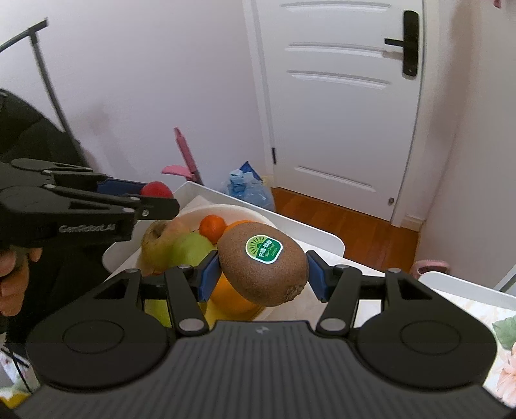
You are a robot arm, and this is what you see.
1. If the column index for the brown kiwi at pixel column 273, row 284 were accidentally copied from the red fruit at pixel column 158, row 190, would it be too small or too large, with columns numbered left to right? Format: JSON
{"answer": "too small"}
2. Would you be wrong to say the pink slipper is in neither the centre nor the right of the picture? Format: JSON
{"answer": "yes"}
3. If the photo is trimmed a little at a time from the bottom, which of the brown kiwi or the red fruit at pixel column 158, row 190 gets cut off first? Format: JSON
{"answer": "the brown kiwi"}
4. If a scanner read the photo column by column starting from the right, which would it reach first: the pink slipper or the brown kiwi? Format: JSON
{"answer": "the pink slipper"}
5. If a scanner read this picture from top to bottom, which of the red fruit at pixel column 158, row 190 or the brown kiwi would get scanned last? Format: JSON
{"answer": "the brown kiwi"}
